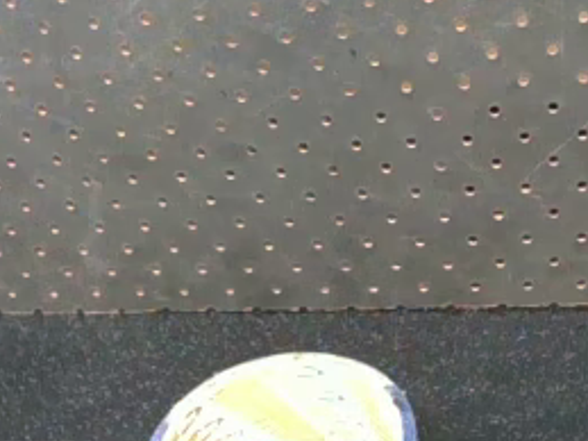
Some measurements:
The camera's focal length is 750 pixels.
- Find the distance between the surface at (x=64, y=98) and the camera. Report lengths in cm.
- 37.7 centimeters.
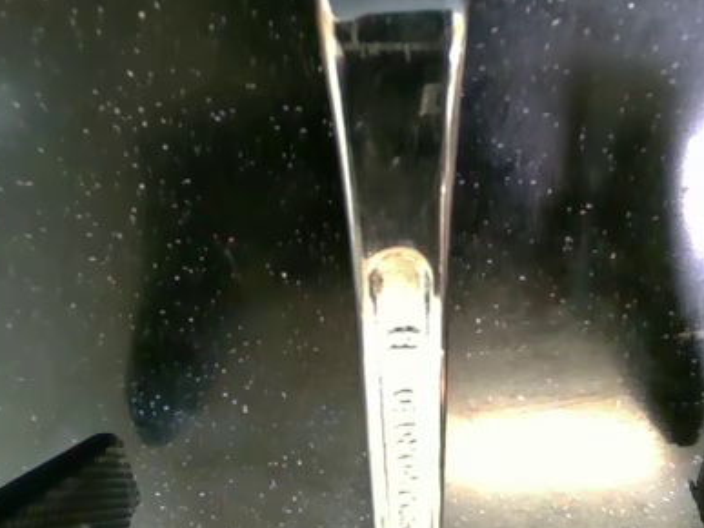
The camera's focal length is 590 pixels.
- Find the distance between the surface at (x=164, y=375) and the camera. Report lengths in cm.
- 9.9 centimeters.
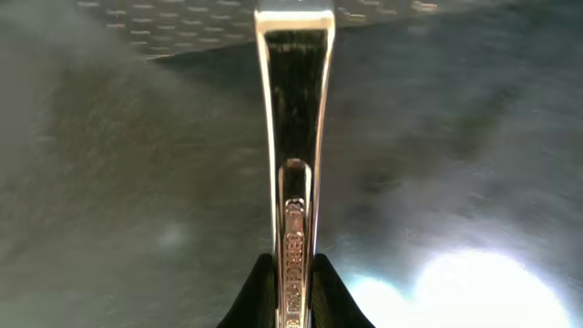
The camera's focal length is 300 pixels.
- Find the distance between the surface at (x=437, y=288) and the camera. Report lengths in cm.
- 21.6 centimeters.
